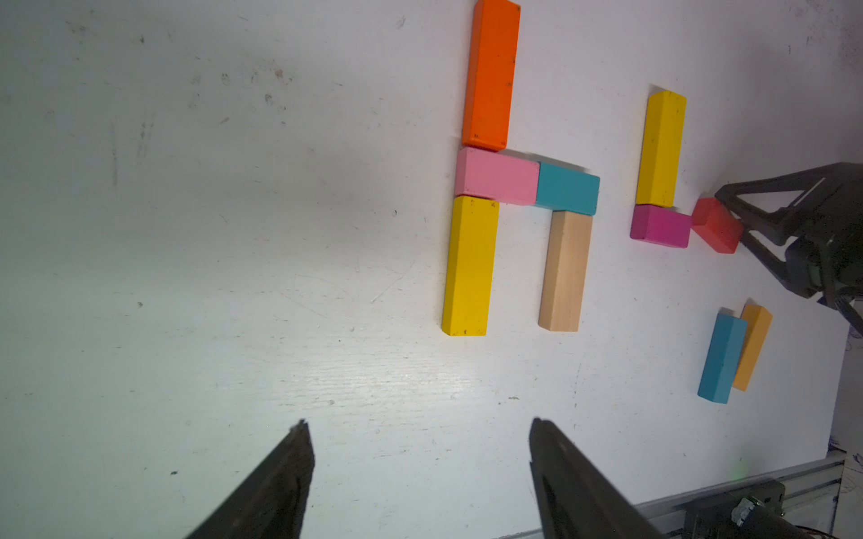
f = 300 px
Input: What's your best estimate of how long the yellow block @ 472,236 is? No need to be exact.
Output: about 9 cm
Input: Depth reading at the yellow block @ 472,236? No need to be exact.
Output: about 20 cm
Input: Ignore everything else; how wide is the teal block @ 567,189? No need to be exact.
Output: about 3 cm
